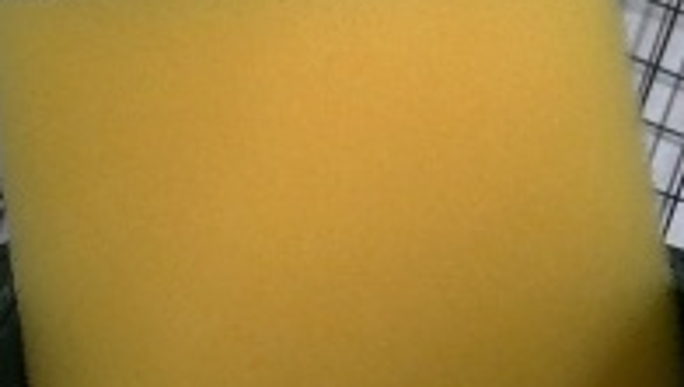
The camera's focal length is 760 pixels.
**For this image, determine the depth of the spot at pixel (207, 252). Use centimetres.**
Approximately 7.4 centimetres.

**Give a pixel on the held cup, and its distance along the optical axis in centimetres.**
No held cup in this image.

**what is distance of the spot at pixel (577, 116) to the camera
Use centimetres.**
Approximately 8.0 centimetres.

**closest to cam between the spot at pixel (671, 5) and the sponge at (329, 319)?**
The sponge at (329, 319).

